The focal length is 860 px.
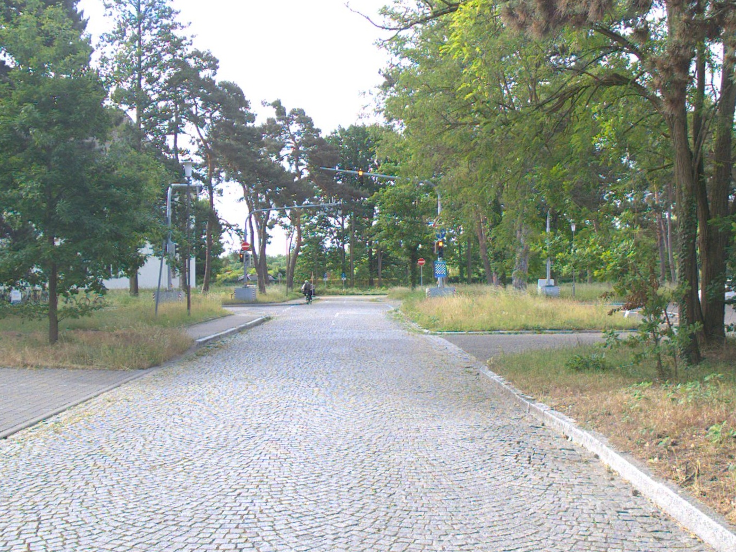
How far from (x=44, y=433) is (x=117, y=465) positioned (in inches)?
98.3

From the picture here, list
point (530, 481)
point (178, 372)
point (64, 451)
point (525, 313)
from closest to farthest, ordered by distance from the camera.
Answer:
point (530, 481) < point (64, 451) < point (178, 372) < point (525, 313)

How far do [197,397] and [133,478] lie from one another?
184 inches

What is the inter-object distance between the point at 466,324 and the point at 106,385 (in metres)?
14.9

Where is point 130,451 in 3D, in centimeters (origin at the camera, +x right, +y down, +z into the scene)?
(-221, 155, 797)

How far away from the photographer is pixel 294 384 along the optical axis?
41.9 feet

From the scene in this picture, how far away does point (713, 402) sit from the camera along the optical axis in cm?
818

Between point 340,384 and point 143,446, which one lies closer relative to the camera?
point 143,446

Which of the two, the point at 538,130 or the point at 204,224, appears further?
the point at 204,224

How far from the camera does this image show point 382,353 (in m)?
18.2

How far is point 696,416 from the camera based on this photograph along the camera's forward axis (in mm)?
7750

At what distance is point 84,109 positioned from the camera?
60.1ft

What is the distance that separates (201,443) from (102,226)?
35.6 ft

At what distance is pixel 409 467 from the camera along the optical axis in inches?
283

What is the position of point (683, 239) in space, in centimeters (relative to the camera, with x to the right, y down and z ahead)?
(509, -55, 1385)

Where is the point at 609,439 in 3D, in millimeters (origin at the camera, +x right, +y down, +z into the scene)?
(2195, 1419, 7790)

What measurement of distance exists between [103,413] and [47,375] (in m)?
4.78

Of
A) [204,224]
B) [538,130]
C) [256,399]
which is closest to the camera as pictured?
[256,399]

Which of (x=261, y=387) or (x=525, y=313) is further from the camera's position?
(x=525, y=313)

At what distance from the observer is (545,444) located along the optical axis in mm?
8051

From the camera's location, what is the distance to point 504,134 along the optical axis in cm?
1649

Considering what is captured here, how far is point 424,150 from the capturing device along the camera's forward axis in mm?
14921

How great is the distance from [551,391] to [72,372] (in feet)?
30.1
